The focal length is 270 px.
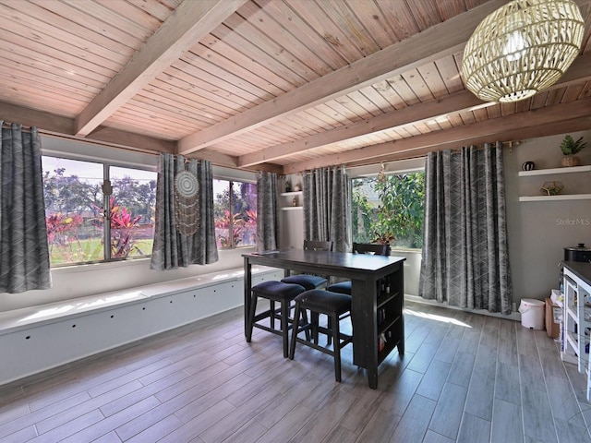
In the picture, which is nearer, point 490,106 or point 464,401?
point 464,401

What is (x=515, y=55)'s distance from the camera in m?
1.03

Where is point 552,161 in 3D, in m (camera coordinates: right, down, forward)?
(2.97, -0.70, 3.06)

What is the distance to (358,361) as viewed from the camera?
208cm

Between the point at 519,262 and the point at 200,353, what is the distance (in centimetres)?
381

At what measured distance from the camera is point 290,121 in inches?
122

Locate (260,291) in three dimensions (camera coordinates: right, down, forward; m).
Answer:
(-0.35, 0.71, 2.70)

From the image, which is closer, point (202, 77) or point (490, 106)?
point (202, 77)

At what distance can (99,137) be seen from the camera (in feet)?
9.95

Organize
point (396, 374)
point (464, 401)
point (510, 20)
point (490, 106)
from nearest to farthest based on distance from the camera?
1. point (510, 20)
2. point (464, 401)
3. point (396, 374)
4. point (490, 106)

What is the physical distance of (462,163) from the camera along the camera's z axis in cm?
347

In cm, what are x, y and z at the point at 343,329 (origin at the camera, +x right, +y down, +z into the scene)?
(56, 126, 308)

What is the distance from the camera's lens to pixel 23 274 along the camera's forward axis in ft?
8.16

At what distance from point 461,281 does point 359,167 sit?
2290mm

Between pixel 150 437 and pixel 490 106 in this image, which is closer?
pixel 150 437

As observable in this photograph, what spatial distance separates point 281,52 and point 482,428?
2.71m

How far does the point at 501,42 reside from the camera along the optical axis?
3.39 feet

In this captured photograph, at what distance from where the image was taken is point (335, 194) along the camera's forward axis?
4.56 metres

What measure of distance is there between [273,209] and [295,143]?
1580 millimetres

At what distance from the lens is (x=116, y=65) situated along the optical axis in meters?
1.90

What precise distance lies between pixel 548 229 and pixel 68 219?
5464 millimetres

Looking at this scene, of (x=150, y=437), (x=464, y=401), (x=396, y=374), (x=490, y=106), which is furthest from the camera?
(x=490, y=106)

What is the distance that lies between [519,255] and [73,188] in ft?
17.4
